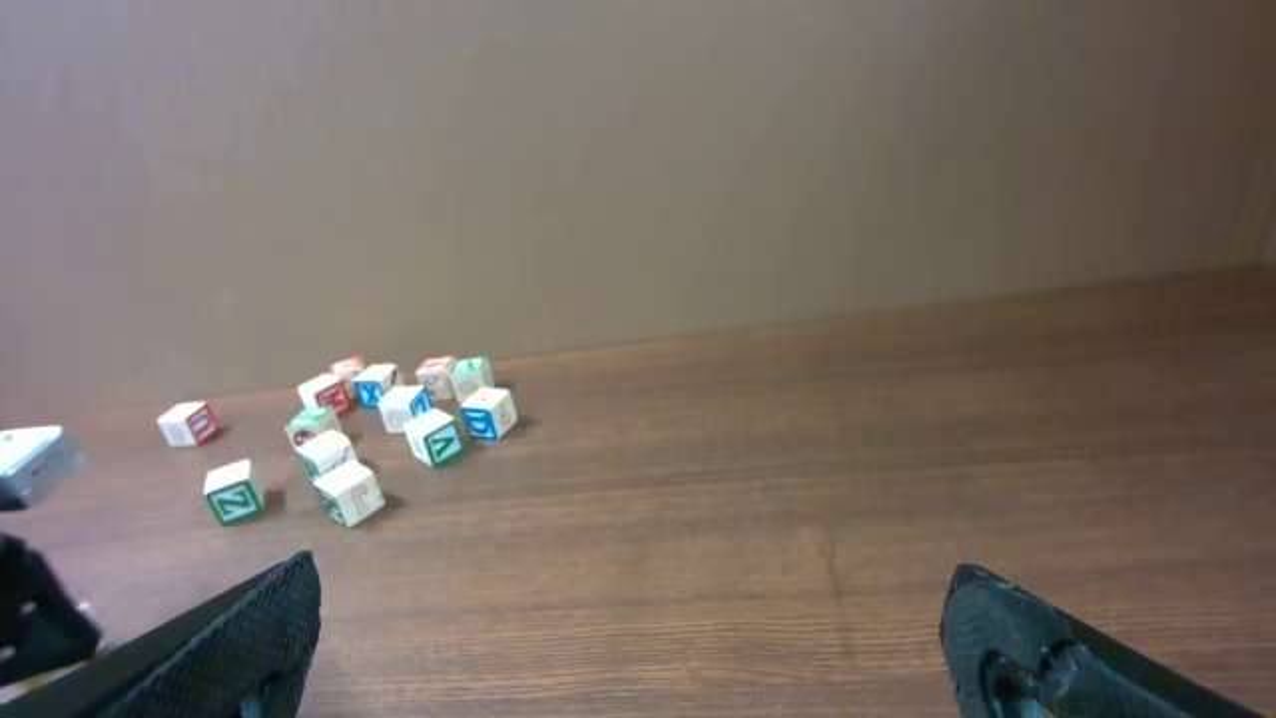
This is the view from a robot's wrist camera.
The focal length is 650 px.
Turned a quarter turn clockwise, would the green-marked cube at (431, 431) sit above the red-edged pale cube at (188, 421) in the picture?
No.
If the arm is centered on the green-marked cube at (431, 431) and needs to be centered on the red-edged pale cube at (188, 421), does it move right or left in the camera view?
Left.
